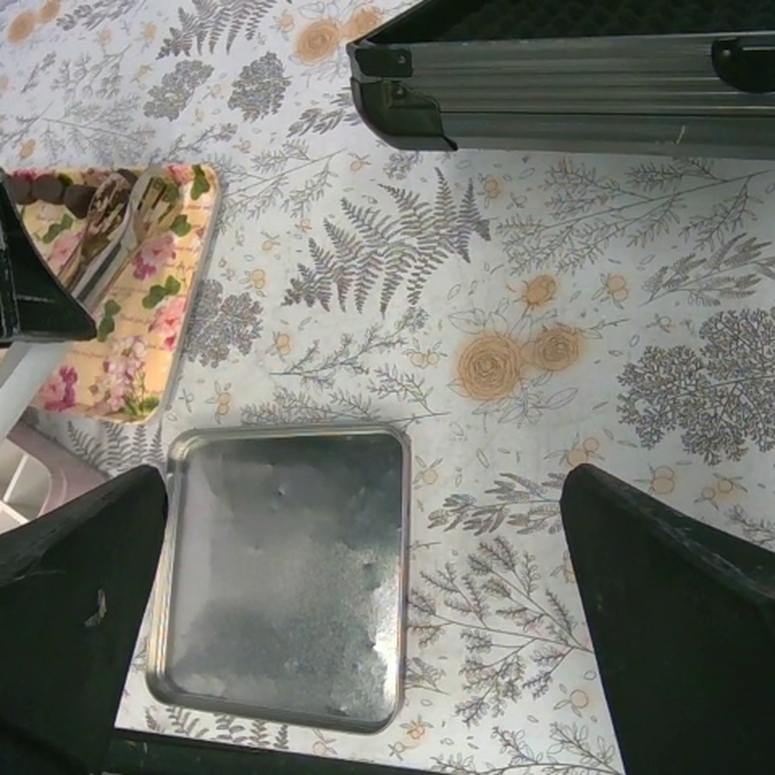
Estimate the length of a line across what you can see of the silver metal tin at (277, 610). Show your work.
Actual span ≈ 18.7 cm
Endpoints: (272, 718), (286, 428)
Span in pixels = √((286 - 272)² + (718 - 428)²) = 290 px
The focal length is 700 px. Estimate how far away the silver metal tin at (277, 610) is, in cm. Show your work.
Distance = focal length · actual span / span in pixels = 700 · 18.7 / 290 = 45.1 cm
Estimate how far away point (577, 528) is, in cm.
13.9
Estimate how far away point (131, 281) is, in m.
0.572
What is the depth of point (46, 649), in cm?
9.5
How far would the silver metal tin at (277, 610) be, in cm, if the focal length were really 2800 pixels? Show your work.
Distance = focal length · actual span / span in pixels = 2800 · 18.7 / 290 = 180.6 cm
